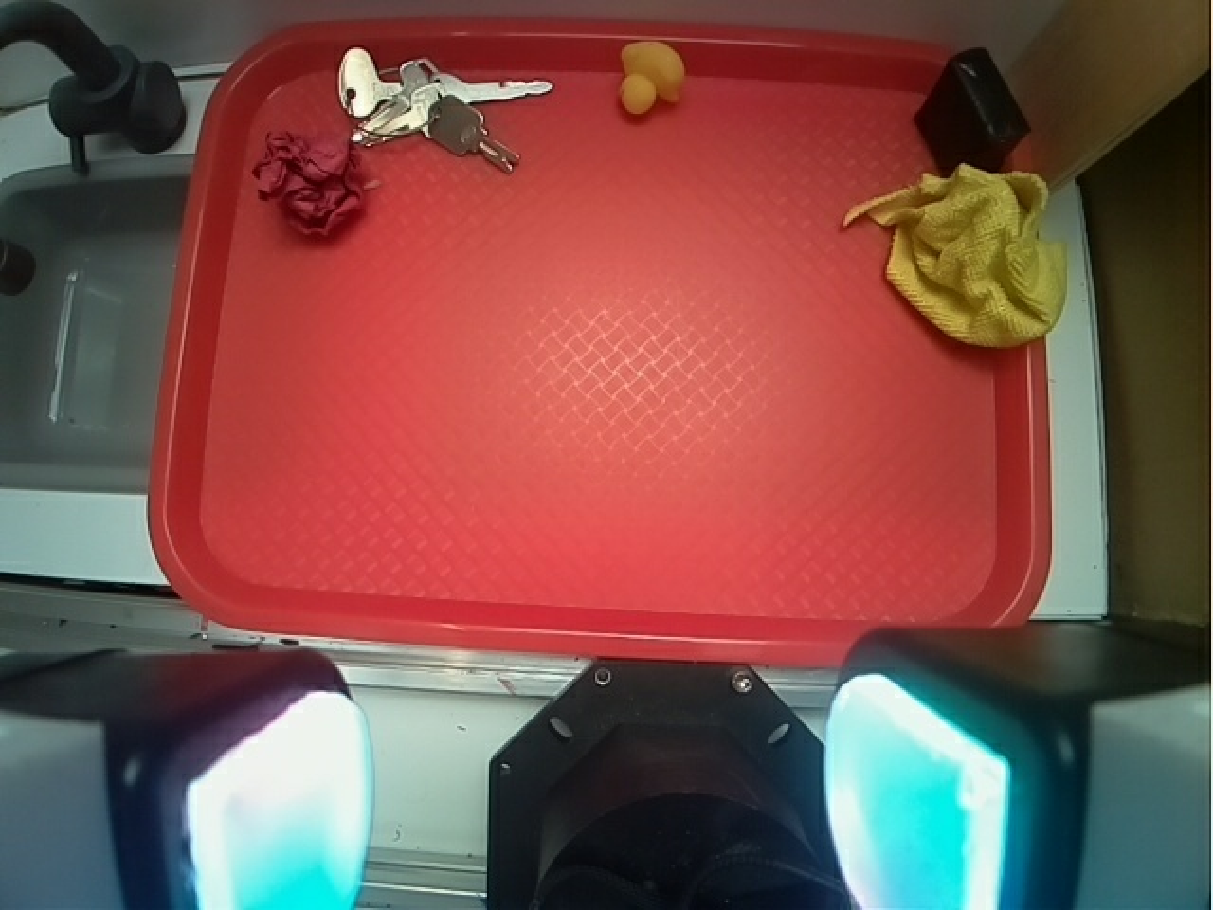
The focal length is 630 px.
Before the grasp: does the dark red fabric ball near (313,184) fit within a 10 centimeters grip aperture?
Yes
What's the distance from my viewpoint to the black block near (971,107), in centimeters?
27
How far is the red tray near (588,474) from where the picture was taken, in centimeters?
30
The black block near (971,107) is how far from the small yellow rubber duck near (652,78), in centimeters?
15
